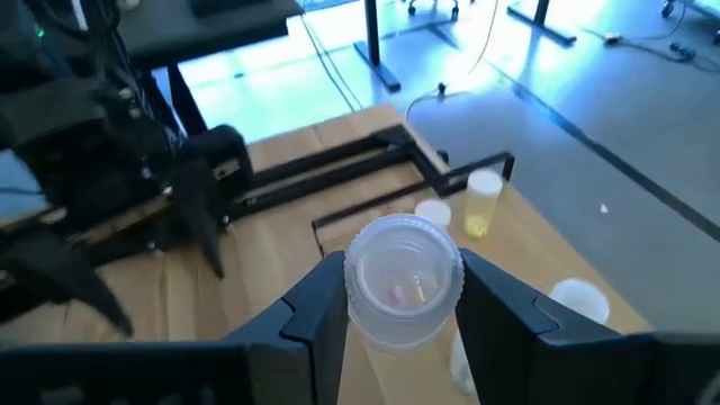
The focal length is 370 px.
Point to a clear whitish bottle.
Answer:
[402, 279]

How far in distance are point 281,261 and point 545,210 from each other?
143.0cm

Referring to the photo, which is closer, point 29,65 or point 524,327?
point 524,327

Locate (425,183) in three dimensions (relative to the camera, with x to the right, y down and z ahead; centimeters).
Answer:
(9.2, -2.9, 57.3)

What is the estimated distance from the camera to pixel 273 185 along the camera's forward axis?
59.4cm

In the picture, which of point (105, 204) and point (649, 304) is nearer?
point (105, 204)

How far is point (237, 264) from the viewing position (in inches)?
19.88

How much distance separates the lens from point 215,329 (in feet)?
1.452

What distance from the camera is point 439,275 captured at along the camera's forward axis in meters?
0.097

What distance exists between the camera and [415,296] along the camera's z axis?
0.315 feet

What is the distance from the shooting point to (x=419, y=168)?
0.605 meters

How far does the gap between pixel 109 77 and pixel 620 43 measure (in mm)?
3168

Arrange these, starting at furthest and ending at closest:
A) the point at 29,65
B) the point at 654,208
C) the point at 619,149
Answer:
the point at 619,149
the point at 654,208
the point at 29,65

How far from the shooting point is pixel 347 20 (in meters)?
3.246

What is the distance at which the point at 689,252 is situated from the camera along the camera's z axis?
4.540 feet

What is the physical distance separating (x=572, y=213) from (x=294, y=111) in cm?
166.2

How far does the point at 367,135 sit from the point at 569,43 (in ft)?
8.604

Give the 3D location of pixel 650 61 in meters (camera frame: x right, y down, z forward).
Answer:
(1.823, -0.908, 2.321)
